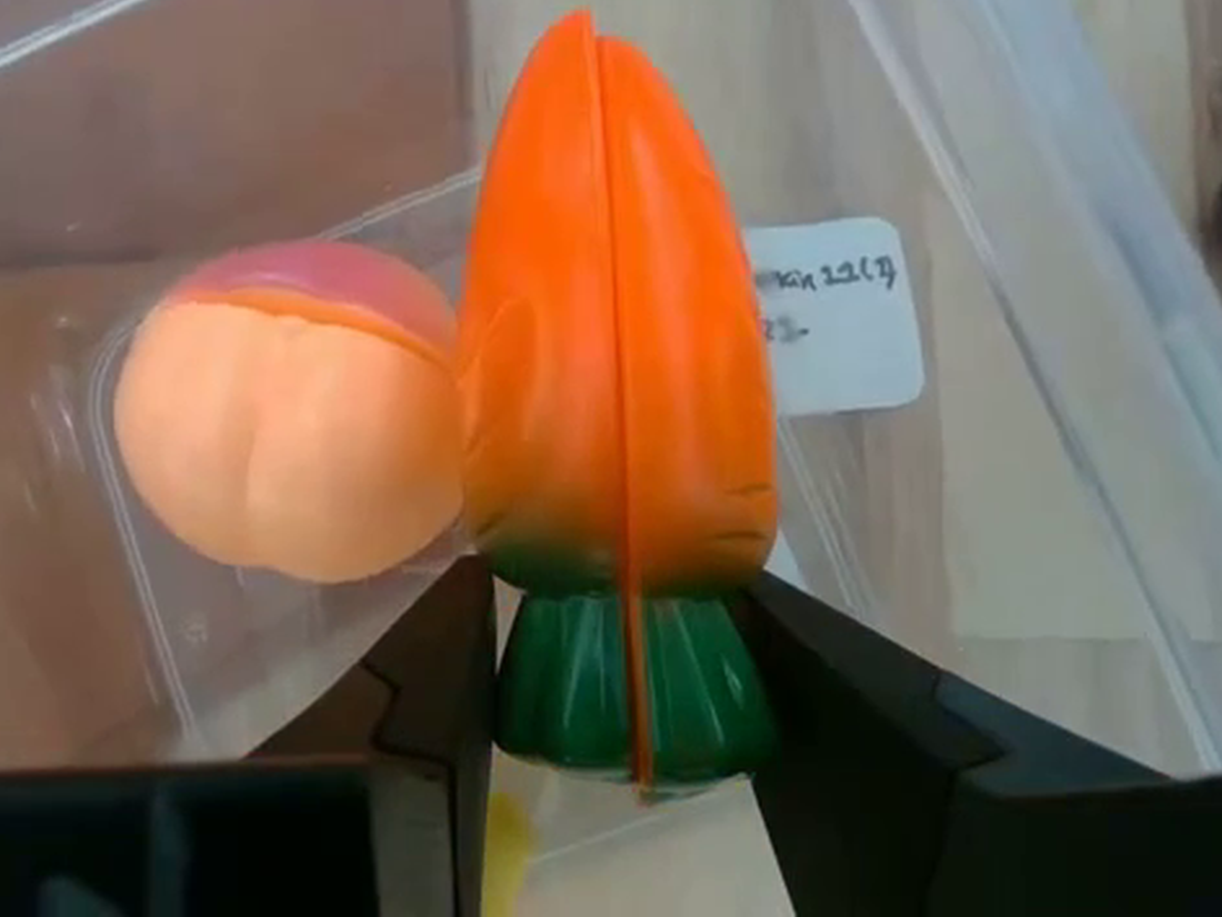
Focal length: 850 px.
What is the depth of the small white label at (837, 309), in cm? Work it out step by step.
Real size ≈ 3.5 cm
Edge pixels: (822, 225), (857, 410)
Size in pixels = √((857 - 822)² + (410 - 225)²) = 188 px
Distance from the camera = focal length × real size / size in pixels = 850 × 3.5 / 188 = 15.8 cm
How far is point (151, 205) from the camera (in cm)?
17.1
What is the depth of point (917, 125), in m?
0.156
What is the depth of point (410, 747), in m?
0.061
